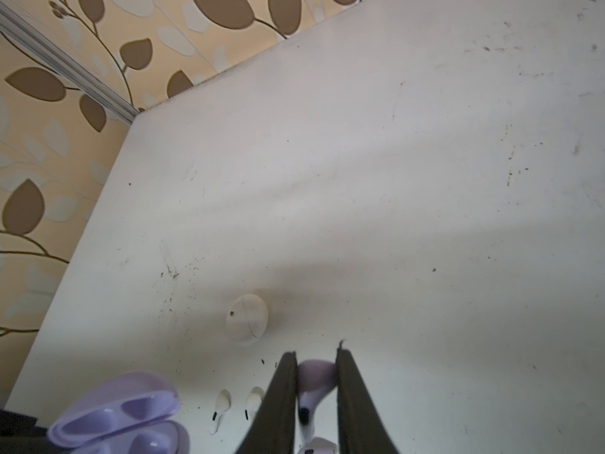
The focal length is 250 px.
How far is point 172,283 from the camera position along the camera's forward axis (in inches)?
15.09

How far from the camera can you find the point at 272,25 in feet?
1.69

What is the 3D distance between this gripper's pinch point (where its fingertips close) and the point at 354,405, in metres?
0.03

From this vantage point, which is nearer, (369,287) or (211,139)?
(369,287)

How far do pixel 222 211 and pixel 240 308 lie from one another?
0.530 ft

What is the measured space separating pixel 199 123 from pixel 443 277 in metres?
0.52

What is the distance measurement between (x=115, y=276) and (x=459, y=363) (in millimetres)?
518

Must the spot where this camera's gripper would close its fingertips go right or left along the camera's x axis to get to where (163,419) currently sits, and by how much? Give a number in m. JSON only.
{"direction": "left", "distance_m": 0.067}

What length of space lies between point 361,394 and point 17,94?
859 mm

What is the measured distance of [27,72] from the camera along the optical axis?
1.937 feet

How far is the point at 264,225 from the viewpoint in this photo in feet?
1.12

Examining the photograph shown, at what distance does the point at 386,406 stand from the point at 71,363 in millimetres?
484

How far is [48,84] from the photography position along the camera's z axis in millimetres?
621

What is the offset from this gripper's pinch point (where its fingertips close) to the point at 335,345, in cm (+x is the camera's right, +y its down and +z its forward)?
(2.8, 5.6, 14.5)

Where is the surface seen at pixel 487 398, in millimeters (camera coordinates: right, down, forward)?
(132, 114, 177)

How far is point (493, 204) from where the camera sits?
0.721ft

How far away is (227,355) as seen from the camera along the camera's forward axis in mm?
293

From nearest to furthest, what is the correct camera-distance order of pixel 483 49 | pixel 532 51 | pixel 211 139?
pixel 532 51, pixel 483 49, pixel 211 139

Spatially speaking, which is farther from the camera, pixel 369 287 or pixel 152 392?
pixel 369 287

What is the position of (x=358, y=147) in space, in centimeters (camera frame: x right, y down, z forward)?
(7.2, -9.4, 31.7)

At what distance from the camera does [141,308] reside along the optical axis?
15.54 inches

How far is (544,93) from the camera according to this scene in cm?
23.3

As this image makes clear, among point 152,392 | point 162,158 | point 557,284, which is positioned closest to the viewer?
point 152,392

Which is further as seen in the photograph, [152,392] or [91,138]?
[91,138]

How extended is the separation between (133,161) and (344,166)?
1.776 ft

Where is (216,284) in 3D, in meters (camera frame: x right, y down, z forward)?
(-0.111, 0.070, 0.342)

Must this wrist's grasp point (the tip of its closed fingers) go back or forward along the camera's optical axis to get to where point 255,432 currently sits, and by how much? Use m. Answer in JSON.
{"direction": "back", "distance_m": 0.034}
